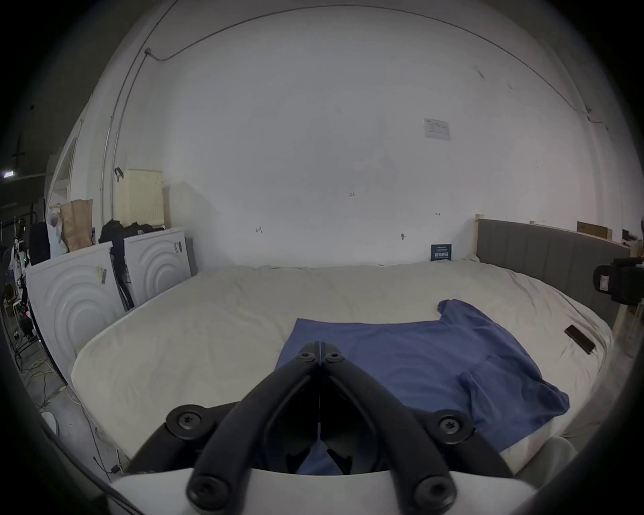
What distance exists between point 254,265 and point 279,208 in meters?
0.44

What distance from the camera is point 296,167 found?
3.803ft

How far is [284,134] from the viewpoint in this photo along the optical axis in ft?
3.65

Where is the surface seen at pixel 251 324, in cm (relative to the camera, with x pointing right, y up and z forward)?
(-22.6, -20.8, 55.5)

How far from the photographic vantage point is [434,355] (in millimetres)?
373

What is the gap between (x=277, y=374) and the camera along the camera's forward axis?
0.07 metres

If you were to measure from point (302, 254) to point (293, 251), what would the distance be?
65 mm

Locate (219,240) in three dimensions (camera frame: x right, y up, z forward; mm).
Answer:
(-777, 136, 1311)

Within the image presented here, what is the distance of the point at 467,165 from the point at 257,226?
161.5cm

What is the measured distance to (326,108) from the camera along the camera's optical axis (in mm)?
1047

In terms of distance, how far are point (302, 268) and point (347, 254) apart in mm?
314

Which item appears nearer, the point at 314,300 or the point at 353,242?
the point at 314,300

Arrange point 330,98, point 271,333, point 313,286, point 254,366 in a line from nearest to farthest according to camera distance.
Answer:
point 254,366 < point 271,333 < point 313,286 < point 330,98

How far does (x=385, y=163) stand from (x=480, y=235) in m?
0.83

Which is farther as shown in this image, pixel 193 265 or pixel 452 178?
pixel 193 265

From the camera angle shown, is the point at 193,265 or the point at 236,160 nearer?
the point at 236,160

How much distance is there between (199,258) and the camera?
53.47 inches

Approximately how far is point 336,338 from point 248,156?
1.28m

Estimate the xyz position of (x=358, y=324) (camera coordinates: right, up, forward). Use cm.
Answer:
(10.6, -19.7, 54.2)

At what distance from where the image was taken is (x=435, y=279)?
0.84m

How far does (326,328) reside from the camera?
53.0cm

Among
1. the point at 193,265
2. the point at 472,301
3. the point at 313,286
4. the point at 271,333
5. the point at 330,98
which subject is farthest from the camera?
the point at 193,265

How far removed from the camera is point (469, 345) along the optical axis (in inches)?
14.60
